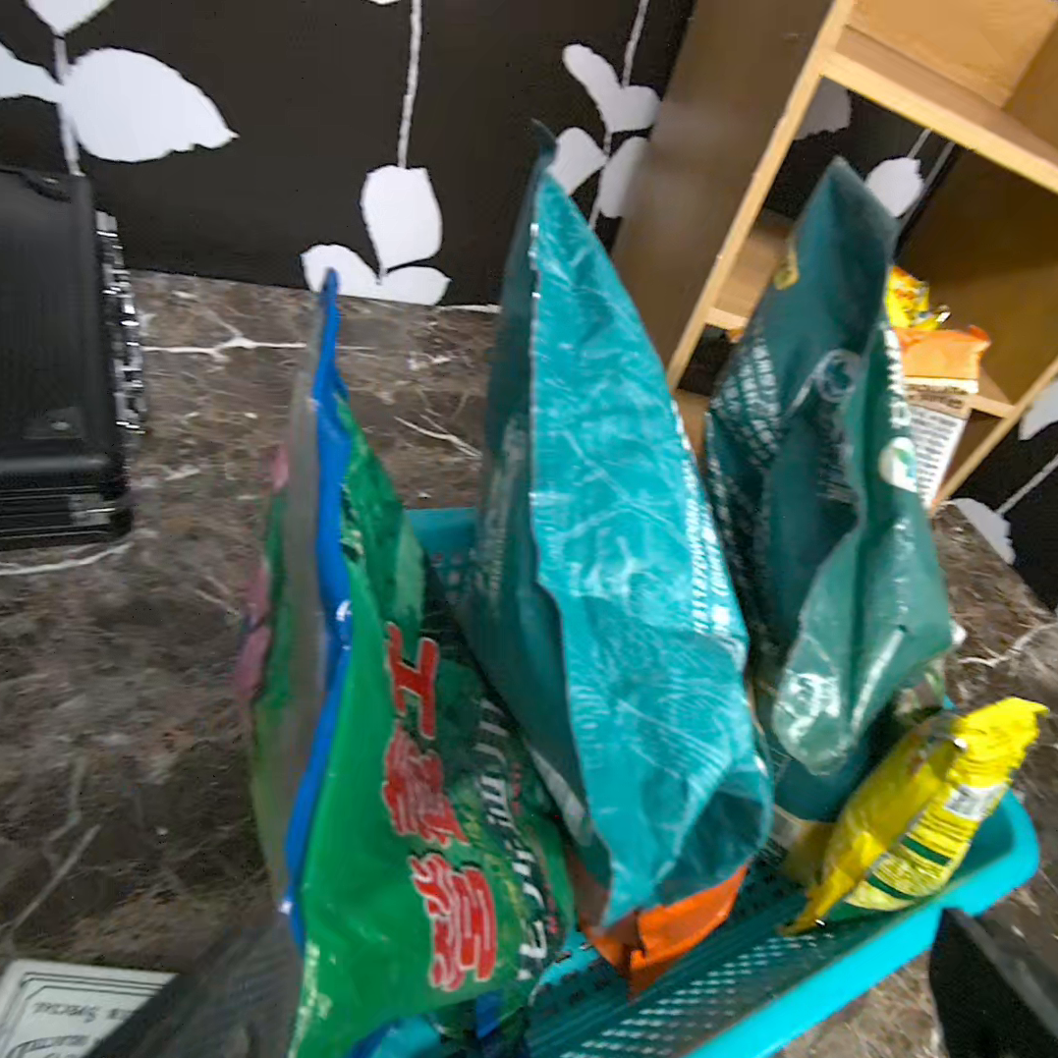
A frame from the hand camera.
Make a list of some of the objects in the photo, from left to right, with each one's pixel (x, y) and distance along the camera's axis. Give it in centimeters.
1. teal plastic bag: [601, 606]; 14.7 cm
2. orange packet: [646, 943]; 29.3 cm
3. green plastic bag: [821, 518]; 22.6 cm
4. yellow snack bag: [899, 839]; 28.8 cm
5. orange packet: [941, 366]; 32.7 cm

